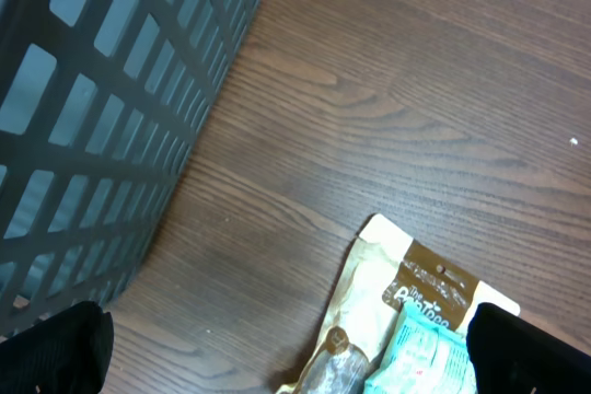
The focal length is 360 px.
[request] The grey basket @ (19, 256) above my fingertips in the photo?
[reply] Yes.
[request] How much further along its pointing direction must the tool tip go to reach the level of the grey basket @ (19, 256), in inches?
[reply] 1.8 inches.
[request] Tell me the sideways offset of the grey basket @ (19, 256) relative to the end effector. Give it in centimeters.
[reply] Left 10.4 centimeters.
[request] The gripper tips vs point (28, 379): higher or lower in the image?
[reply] Higher.
